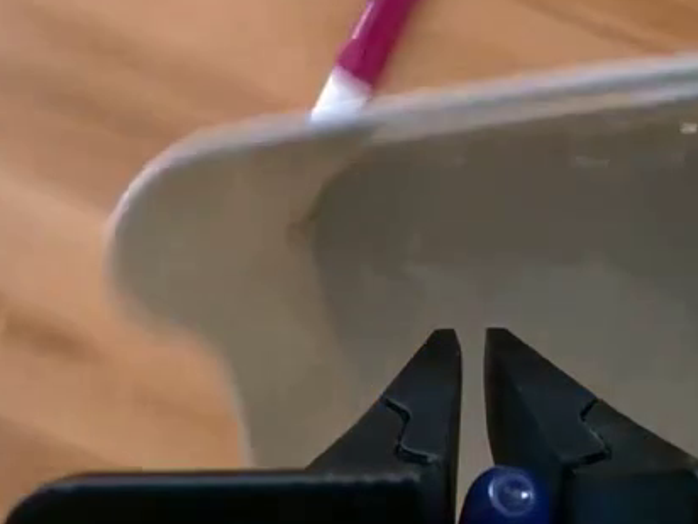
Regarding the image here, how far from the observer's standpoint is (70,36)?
17.2 cm

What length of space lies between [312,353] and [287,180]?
0.055 metres

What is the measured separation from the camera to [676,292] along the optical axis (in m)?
0.144

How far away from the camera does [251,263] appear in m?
0.175

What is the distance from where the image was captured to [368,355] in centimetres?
17.4

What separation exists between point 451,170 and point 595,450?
0.343 ft

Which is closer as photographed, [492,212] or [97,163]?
[492,212]

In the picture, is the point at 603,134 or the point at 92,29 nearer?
the point at 603,134

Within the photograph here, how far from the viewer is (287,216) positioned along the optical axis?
6.64 inches

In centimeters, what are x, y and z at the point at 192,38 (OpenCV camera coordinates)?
(-4.4, -6.3, 16.3)

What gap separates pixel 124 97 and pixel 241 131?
39 millimetres

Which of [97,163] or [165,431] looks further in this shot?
[165,431]

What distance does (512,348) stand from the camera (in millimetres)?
92

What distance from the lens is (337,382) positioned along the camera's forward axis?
0.591ft

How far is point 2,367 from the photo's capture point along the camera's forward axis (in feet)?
0.691

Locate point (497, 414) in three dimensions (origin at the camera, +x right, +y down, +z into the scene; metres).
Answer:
(0.024, 0.025, 0.087)

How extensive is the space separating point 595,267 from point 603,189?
0.073 feet

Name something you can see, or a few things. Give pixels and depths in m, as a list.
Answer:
- blue-tipped marker (507,497): 0.064 m
